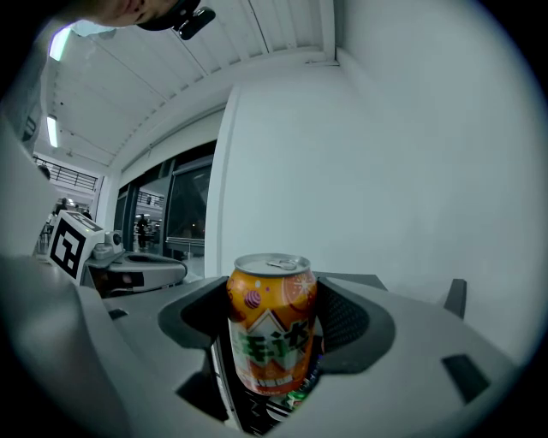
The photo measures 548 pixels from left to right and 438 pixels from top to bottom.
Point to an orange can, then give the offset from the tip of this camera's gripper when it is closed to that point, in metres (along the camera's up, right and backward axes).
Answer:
(272, 329), offset (-0.011, 0.005, 0.047)

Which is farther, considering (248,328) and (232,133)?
(232,133)

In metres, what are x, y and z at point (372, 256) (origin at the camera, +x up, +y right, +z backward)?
(-0.180, 0.434, -0.491)

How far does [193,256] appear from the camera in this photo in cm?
109.3

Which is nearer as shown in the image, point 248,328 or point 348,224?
point 248,328

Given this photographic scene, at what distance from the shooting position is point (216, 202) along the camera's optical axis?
71.0 centimetres

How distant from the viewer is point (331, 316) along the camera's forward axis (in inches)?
2.41

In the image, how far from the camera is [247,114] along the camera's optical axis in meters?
0.793

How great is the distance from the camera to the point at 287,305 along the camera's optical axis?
6.1cm

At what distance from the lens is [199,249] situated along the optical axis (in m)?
1.015

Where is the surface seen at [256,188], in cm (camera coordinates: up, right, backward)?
(14.9, -10.6, -68.2)

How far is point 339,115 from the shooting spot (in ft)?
2.028

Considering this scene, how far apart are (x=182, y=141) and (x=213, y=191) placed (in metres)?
1.179

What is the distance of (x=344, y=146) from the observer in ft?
1.933

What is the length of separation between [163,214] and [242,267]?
65.58 inches

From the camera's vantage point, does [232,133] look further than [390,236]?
Yes

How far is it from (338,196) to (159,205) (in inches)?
83.72

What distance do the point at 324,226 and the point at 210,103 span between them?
1.721m
